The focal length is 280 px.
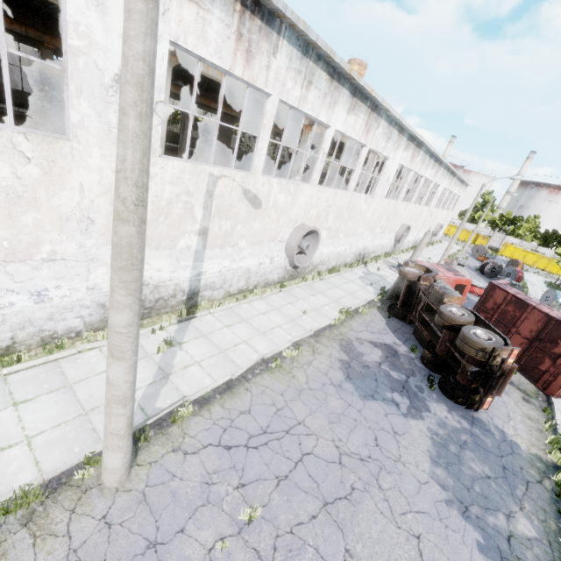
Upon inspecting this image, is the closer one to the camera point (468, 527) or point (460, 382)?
point (468, 527)

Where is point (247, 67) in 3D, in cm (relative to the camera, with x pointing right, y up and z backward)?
(-98, 636, -835)

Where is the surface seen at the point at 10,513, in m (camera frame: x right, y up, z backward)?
(-4.43, -3.81, -4.60)

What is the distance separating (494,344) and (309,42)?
11835 mm

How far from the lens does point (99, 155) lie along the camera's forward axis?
6629 mm

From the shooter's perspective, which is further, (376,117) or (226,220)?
(376,117)

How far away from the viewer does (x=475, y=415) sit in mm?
10031

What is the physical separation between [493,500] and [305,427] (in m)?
5.11

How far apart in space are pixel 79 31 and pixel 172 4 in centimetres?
220

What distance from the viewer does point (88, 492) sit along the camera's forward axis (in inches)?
202

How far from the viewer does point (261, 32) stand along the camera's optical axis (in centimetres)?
819

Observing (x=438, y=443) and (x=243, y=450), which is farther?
(x=438, y=443)

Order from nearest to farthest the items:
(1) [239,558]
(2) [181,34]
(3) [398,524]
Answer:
(1) [239,558]
(3) [398,524]
(2) [181,34]

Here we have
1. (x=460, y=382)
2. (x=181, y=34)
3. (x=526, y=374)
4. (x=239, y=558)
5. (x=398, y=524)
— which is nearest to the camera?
(x=239, y=558)

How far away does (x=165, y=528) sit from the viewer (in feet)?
16.3

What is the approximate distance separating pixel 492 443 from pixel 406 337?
5535mm

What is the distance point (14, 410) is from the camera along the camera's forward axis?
6031mm

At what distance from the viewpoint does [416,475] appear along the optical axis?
727 cm

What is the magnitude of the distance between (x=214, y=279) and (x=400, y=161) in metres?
16.7

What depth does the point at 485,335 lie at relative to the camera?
32.1 feet

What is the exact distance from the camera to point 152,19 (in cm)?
260

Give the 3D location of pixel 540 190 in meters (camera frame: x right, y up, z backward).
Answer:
(72.62, 25.10, -78.38)

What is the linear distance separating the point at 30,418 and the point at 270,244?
990cm
